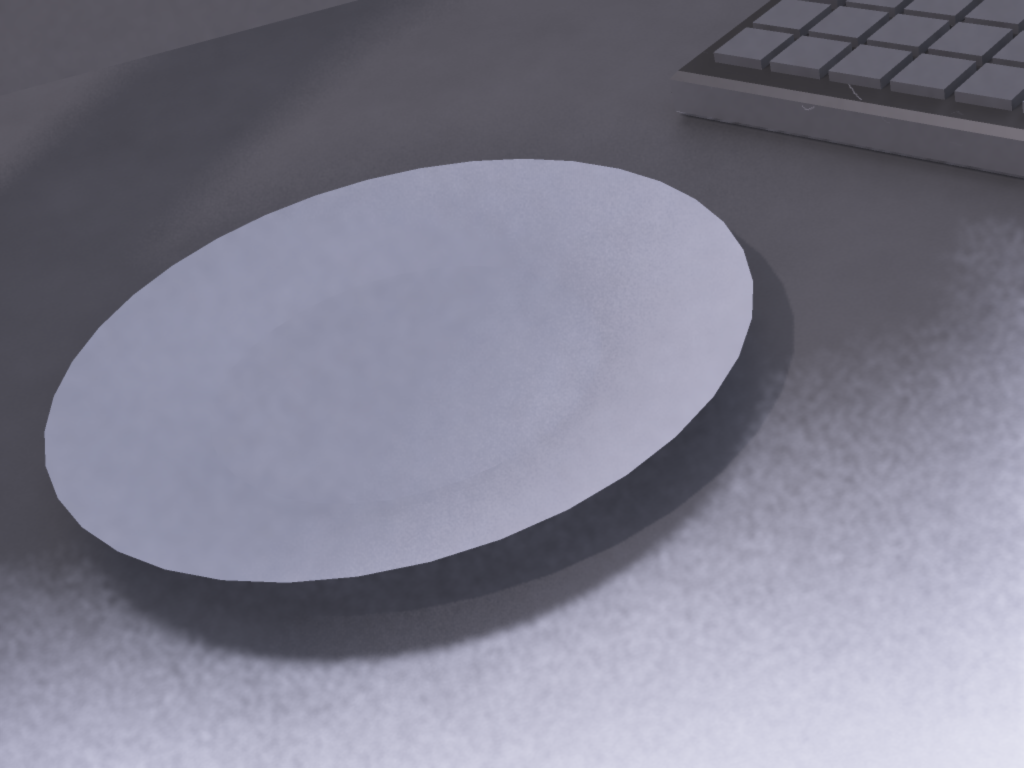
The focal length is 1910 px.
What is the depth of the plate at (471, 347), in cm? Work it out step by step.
True size: about 16.7 cm
Edge pixels: (50, 477), (747, 263)
Size in pixels = sqrt((747 - 50)^2 + (477 - 263)^2) = 729 px
Depth = focal length * true size / size in pixels = 1910 * 16.7 / 729 = 43.8 cm
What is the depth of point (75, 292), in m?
0.533
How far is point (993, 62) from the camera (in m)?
0.495
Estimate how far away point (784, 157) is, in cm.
50.9
